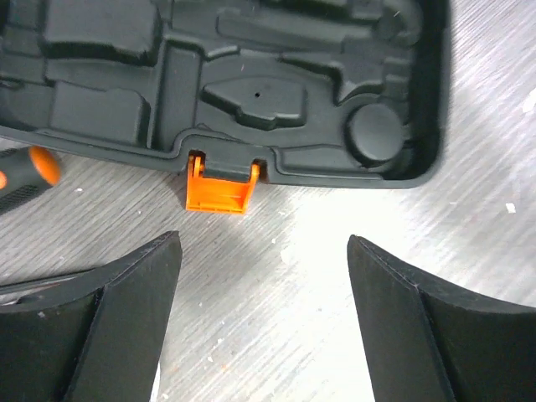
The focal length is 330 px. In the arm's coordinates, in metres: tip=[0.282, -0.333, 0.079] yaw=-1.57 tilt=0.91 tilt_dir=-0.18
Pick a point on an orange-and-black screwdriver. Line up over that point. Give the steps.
Orange-and-black screwdriver: pixel (28, 169)
Spot straight below the gripper: (242, 229)
Gap right in the picture ≈ -0.111 m
Gap up in the picture ≈ 0.032 m
Picture right, in the arm's axes = (cos(yaw), sin(yaw)) = (cos(-1.57), sin(-1.57)) = (0.001, -1.000)
Picture up, in the arm's axes = (-sin(yaw), cos(yaw)) = (1.000, 0.001)
Move = gap right × picture right + gap up × picture up = -0.111 × (0.001, -1.000) + 0.032 × (1.000, 0.001) = (0.032, 0.111) m
Goal = tip + move = (0.282, -0.333) + (0.032, 0.111) = (0.314, -0.222) m
Distance to move = √(0.032² + 0.111²) = 0.116 m
Already lined up (within 0.02 m)? 0.116 ≥ 0.02, so no
